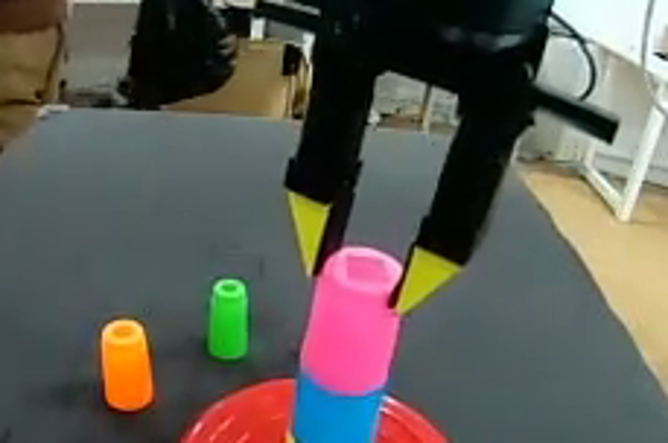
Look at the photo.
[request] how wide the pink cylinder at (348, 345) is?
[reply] Around 3.7cm, I'd say.
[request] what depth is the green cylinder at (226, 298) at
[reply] Roughly 41.2cm from the viewpoint.
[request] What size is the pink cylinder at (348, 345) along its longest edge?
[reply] 6.2cm, roughly.
